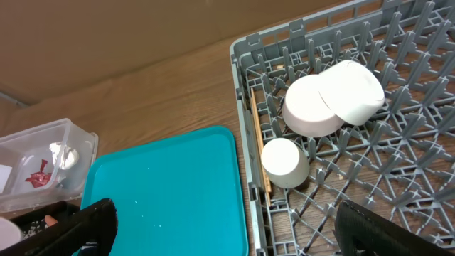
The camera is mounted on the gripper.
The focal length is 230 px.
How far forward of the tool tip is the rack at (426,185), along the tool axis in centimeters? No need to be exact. 21 cm
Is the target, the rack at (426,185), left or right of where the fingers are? Right
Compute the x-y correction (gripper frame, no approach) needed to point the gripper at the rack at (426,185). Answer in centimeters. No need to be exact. Right 31 cm / down 16 cm
